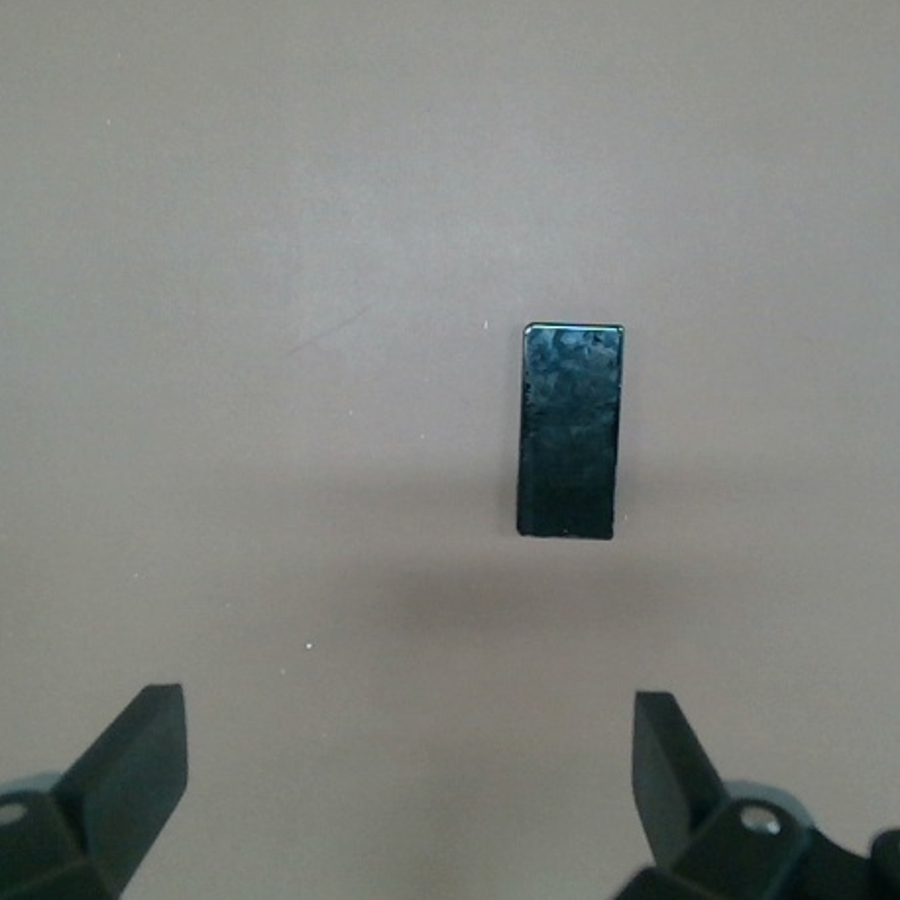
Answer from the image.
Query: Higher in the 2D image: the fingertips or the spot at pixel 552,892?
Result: the fingertips
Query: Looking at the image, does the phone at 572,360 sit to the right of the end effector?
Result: yes
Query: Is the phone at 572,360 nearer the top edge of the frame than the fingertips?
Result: yes
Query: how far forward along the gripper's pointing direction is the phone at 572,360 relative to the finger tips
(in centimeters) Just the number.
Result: 39.8
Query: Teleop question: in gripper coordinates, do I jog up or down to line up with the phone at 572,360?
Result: up
